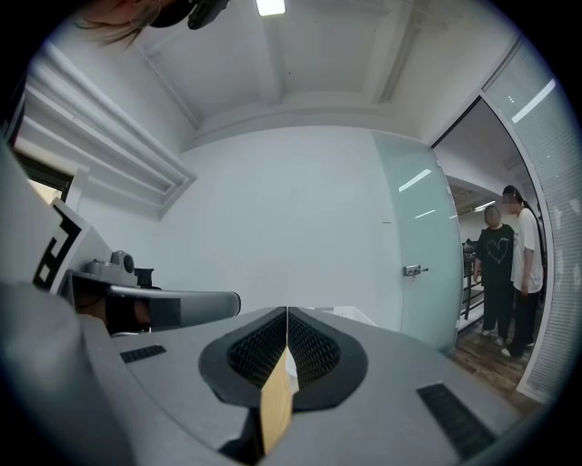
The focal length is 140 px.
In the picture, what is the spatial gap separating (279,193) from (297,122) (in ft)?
3.706

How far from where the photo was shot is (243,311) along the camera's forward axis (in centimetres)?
102.0

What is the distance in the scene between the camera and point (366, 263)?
1001 millimetres

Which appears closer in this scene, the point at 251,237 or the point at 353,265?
the point at 353,265

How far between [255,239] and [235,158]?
878mm

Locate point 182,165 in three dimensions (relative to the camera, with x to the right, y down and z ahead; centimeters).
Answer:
(-102.8, -69.9, 105.6)

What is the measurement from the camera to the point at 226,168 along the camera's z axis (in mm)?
1241

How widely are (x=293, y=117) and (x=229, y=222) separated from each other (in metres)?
1.559

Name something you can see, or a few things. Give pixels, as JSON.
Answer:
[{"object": "frosted glass door", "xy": [417, 265]}]

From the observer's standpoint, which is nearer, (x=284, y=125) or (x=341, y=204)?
(x=341, y=204)

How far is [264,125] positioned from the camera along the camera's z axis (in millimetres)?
1460

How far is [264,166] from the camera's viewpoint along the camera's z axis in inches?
47.46

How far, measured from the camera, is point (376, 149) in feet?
3.758

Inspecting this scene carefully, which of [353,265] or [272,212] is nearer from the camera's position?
[353,265]

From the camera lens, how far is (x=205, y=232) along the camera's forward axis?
115.6 centimetres

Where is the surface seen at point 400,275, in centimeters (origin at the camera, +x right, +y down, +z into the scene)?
(94.5, 32.1, 95.4)

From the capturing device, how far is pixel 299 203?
1.120 meters

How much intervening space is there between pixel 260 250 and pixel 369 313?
3.352 feet
